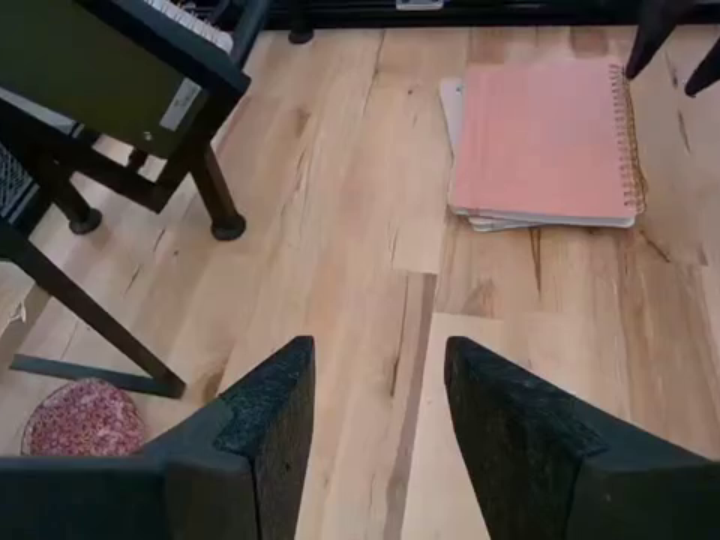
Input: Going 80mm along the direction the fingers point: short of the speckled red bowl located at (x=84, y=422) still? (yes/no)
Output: yes
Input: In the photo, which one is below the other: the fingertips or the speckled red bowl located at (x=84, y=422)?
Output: the speckled red bowl located at (x=84, y=422)
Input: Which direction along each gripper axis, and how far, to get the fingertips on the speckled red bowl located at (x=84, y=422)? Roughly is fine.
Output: 0.16m left, 0.12m down and 0.14m forward
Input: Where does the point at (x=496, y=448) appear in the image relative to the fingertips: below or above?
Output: below
